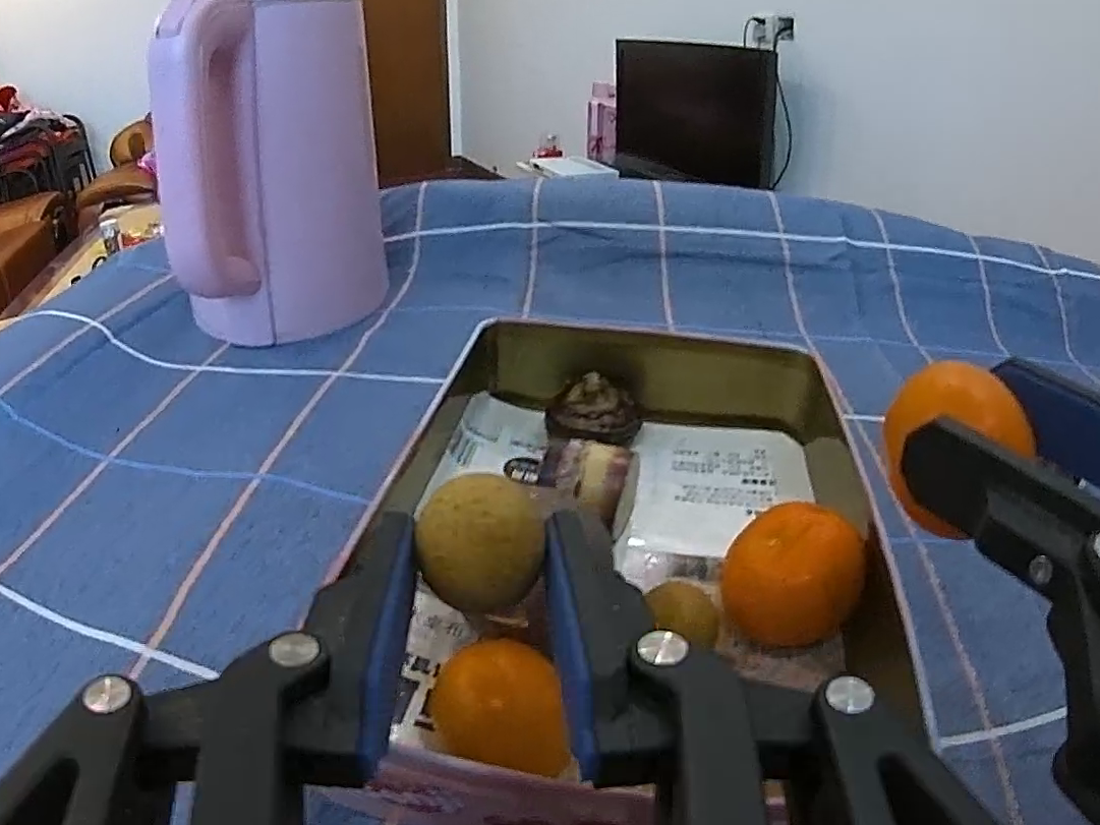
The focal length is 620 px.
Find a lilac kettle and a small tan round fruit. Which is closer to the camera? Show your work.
Lilac kettle: pixel (261, 89), depth ~ 29.3 cm
Small tan round fruit: pixel (481, 539), depth ~ 10.8 cm
Comparison: 10.8 < 29.3
Closer: small tan round fruit
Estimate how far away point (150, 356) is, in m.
0.343
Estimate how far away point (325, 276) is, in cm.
36.3
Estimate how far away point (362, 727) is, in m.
0.068
